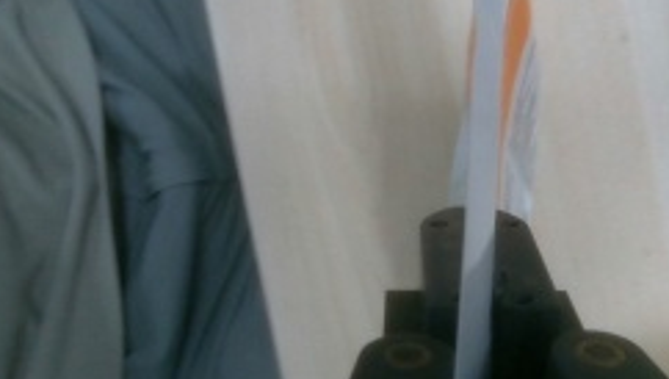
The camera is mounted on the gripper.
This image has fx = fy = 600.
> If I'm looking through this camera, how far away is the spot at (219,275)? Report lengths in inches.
14.8 inches.
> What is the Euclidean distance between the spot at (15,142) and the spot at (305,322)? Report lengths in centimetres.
18.2 centimetres.
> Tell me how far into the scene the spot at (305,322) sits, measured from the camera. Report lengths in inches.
11.7 inches.
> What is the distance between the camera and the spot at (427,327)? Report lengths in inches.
3.2 inches.
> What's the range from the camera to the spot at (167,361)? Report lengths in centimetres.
36.5 centimetres.
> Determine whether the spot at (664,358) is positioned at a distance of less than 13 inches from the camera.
Yes.
